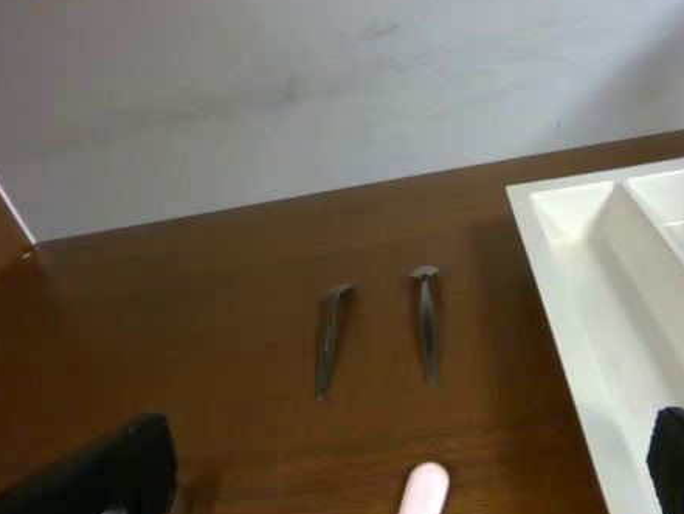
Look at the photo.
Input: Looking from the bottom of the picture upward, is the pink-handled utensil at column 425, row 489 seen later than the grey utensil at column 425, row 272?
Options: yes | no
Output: no
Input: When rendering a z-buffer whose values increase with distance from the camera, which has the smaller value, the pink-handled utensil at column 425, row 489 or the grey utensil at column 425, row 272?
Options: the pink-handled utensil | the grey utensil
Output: the pink-handled utensil
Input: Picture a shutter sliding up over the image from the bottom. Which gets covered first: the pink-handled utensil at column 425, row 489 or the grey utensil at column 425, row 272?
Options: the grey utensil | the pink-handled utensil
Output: the pink-handled utensil
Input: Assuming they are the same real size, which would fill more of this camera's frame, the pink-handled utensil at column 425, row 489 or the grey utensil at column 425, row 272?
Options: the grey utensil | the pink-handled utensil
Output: the pink-handled utensil
